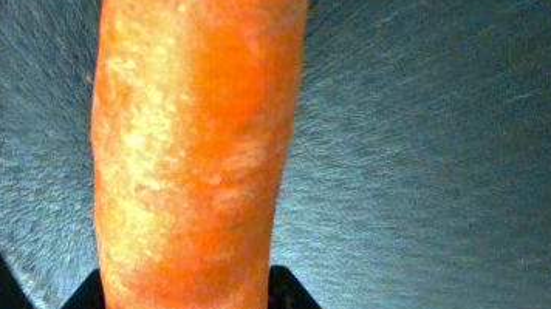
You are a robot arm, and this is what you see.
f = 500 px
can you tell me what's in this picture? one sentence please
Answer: it's a close-up of what looks like a shiny orange carrot over a dark grayish surface, with dark gripper tips peeking in at the bottom.
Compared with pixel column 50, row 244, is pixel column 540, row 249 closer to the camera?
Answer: No
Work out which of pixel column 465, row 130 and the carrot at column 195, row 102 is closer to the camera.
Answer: The carrot at column 195, row 102
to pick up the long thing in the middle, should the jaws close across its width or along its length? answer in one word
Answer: width
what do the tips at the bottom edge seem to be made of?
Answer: dark plastic or rubber
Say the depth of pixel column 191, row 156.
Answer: 6.5 cm
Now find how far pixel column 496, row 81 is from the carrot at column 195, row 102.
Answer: 5.8 cm
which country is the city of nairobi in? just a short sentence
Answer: nairobi is in kenya.
